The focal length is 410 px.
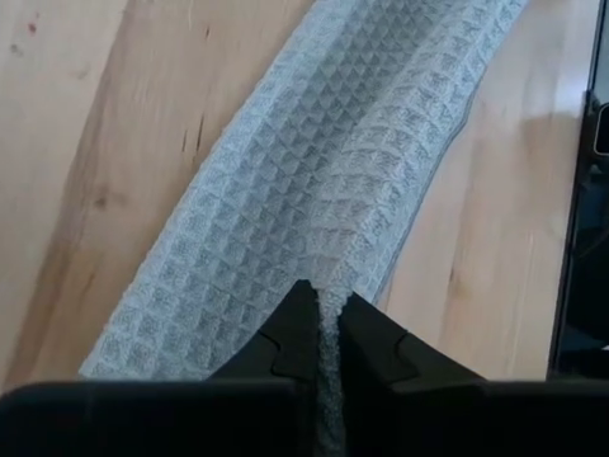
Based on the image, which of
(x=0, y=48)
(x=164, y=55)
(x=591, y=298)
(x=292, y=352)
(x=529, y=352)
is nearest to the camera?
(x=292, y=352)

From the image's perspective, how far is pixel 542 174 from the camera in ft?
0.950

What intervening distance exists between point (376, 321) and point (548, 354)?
0.941 ft

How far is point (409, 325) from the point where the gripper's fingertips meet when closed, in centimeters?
10.0

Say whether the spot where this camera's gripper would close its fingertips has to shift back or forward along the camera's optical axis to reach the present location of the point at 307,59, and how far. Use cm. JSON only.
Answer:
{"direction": "forward", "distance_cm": 3.4}

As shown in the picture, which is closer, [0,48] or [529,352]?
[0,48]

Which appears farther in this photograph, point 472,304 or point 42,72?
point 472,304

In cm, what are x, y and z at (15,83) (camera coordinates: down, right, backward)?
(-3.5, -6.9, -9.4)

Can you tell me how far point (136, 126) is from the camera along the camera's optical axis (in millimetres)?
112

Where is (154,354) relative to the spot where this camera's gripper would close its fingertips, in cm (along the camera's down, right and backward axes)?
(1.4, -4.6, 0.0)

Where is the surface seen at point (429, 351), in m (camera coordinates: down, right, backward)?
(0.020, 0.020, -0.068)

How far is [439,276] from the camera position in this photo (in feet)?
0.692

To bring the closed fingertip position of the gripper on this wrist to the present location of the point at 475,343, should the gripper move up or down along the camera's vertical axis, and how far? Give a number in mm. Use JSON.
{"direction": "down", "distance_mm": 45}

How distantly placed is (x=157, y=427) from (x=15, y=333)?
83 millimetres

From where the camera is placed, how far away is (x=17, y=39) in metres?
0.094

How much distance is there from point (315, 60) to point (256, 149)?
41 millimetres

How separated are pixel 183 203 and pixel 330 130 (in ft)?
0.199

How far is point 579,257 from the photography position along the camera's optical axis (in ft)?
1.072

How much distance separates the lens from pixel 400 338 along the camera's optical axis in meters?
0.073

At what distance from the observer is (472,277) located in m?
0.231

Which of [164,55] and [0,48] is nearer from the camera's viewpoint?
[0,48]

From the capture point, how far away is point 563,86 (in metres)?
0.311

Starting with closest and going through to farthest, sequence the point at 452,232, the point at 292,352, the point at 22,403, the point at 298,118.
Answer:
the point at 22,403 < the point at 292,352 < the point at 298,118 < the point at 452,232

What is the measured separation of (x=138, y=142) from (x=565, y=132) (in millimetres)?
318

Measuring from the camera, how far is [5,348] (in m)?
0.093

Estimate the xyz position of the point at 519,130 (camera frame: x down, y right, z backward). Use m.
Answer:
(-0.062, 0.135, -0.265)
